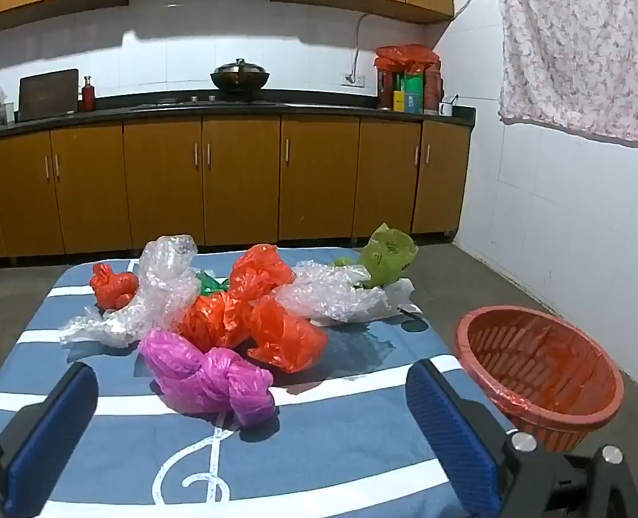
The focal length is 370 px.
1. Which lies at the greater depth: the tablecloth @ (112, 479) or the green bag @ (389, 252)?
the green bag
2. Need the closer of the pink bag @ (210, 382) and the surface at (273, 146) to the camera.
the pink bag @ (210, 382)
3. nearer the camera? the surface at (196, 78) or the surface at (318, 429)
the surface at (318, 429)
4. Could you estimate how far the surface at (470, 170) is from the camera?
2.09 metres
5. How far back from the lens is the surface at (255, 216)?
1.84 metres
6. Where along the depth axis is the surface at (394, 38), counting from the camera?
2.21 metres
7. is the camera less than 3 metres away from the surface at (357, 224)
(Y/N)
Y
